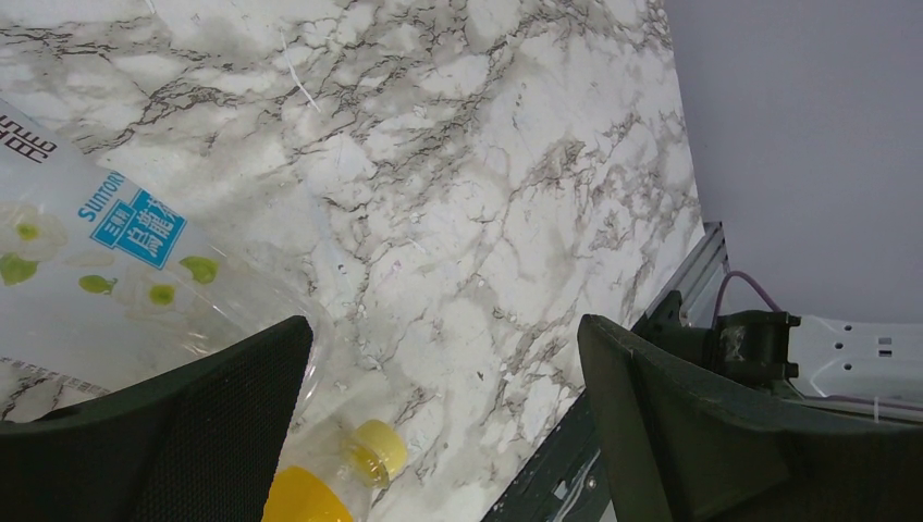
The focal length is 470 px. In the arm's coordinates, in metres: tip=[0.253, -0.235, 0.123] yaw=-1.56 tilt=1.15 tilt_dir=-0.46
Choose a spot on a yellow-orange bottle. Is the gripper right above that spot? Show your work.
Yellow-orange bottle: at (318, 492)
Where the gripper would land: (279, 316)
Gap right in the image ≈ 0.000 m
Gap up in the image ≈ -0.073 m
Image right, in the arm's axes = (cos(yaw), sin(yaw)) = (cos(-1.56), sin(-1.56)) = (0.011, -1.000)
Image up, in the arm's axes = (-sin(yaw), cos(yaw)) = (1.000, 0.011)
Move = gap right * image right + gap up * image up = 0.000 * (0.011, -1.000) + (-0.073) * (1.000, 0.011) = (-0.073, -0.001) m
Target = tip + move = (0.253, -0.235) + (-0.073, -0.001) = (0.180, -0.236) m
Distance to move = sqrt((-0.073)^2 + (-0.001)^2) = 0.073 m
Lined up (within 0.02 m)? 0.073 >= 0.02, so no
